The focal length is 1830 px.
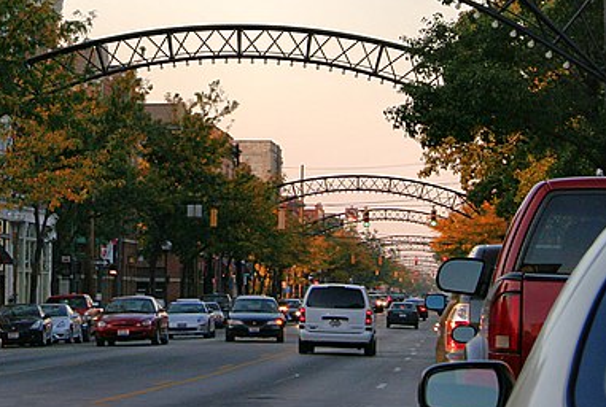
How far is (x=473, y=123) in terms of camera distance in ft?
139

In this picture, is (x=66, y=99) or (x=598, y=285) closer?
(x=598, y=285)

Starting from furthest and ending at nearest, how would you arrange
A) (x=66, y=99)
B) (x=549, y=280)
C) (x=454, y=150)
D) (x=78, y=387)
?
(x=454, y=150) → (x=66, y=99) → (x=78, y=387) → (x=549, y=280)

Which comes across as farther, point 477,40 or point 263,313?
point 263,313

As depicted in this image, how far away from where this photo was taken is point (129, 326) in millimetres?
57674

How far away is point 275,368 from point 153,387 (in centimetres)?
945

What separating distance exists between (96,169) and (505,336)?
57413 mm

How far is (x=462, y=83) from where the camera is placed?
138ft

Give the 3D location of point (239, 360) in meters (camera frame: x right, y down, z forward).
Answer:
(-1.52, 3.73, 43.87)

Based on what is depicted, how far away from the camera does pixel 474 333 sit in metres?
18.0

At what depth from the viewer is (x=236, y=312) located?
6103cm

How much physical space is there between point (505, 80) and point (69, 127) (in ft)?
84.3

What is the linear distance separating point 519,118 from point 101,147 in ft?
104

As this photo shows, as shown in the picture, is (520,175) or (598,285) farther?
(520,175)

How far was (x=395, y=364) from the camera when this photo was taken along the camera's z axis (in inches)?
1701

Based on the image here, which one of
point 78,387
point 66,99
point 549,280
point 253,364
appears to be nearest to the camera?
point 549,280

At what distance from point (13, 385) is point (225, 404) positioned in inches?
229

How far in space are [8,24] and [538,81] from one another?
14065mm

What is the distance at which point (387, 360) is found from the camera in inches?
1830

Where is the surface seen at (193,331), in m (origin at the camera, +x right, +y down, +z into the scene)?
(-4.13, 4.82, 69.19)

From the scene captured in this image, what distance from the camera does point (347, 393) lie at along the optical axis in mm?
29439

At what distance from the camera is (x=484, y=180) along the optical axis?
69431 millimetres

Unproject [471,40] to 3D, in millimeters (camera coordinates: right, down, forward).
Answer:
(3986, -3864, 43684)
